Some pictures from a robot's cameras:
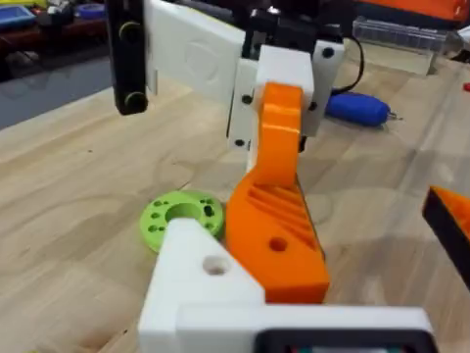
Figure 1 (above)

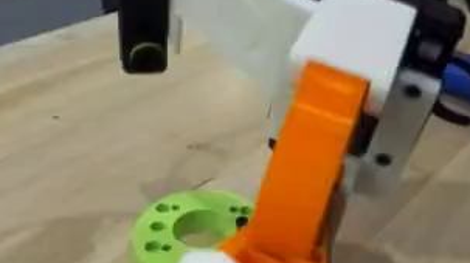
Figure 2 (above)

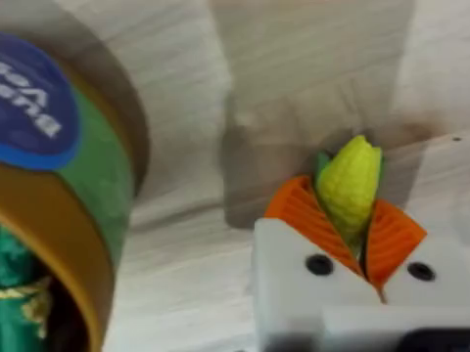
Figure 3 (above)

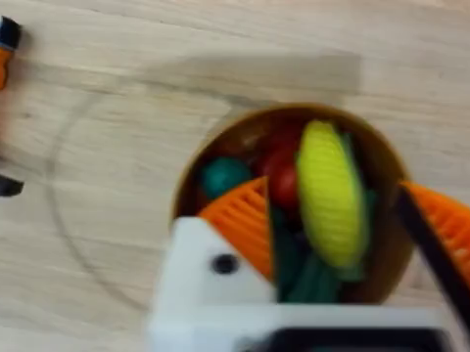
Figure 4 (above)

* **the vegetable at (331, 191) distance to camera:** 18.8 cm
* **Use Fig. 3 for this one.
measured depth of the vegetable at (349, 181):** 17.3 cm
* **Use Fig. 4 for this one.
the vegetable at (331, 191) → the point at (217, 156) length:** 8.1 cm
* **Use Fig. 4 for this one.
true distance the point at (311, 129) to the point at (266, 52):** 10.8 cm
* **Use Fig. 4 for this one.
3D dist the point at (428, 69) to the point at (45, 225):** 34.1 cm
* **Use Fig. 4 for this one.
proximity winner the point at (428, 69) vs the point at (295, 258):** the point at (295, 258)
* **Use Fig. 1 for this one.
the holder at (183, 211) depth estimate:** 40.8 cm
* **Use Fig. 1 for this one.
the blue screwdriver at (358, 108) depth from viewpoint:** 56.0 cm
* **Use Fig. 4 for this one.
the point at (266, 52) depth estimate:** 28.3 cm
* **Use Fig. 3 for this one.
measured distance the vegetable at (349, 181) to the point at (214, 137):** 7.1 cm
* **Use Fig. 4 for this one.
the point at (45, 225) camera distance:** 30.9 cm
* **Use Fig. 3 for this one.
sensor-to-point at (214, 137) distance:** 18.1 cm
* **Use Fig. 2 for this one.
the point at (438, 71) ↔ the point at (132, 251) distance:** 23.7 cm
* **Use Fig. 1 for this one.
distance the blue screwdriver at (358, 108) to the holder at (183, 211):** 33.3 cm
